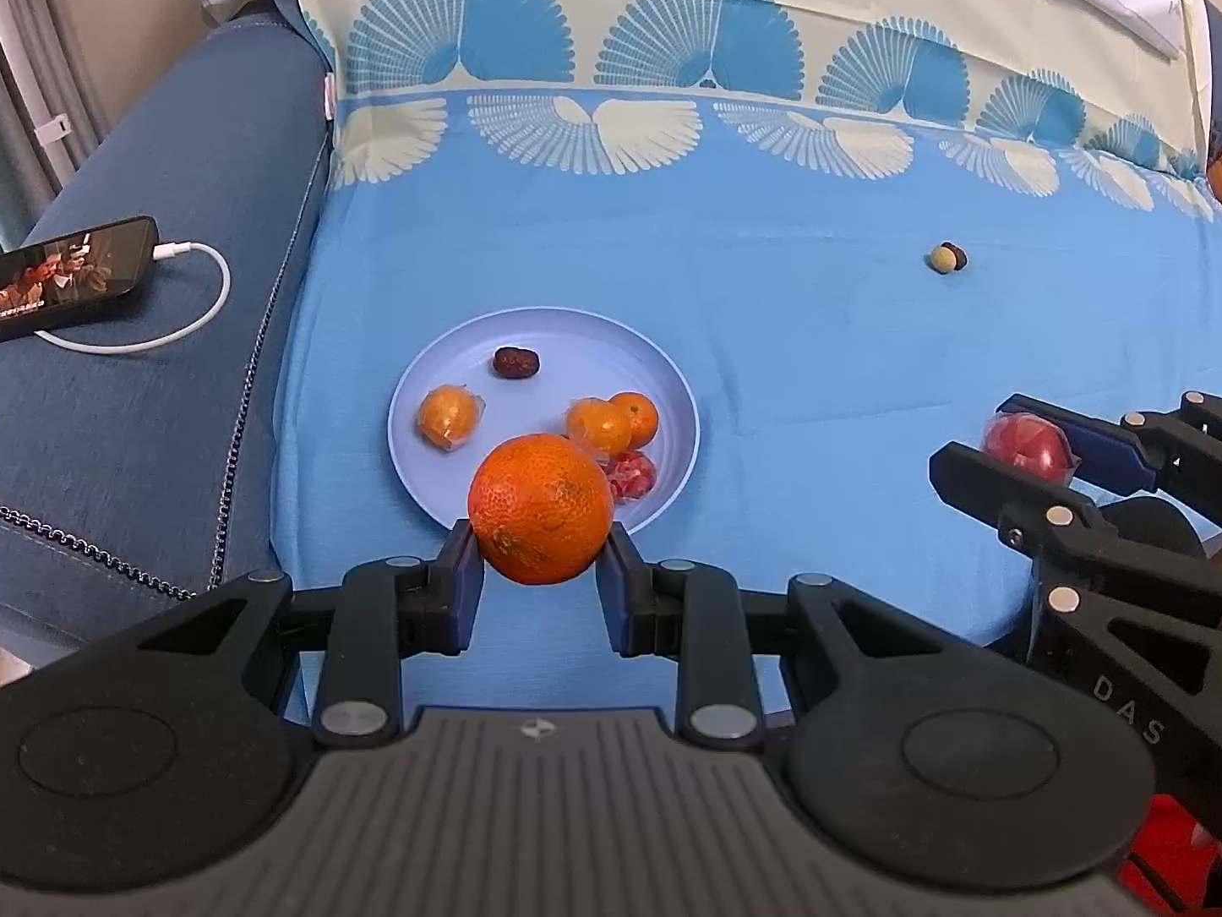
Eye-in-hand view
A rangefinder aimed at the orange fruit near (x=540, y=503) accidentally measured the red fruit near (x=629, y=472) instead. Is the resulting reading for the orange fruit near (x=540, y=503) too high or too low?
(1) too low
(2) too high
(2) too high
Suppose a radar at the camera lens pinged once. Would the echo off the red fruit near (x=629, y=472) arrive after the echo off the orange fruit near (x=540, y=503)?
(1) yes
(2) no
(1) yes
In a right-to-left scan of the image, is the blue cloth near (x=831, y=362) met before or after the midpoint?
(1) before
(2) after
(1) before
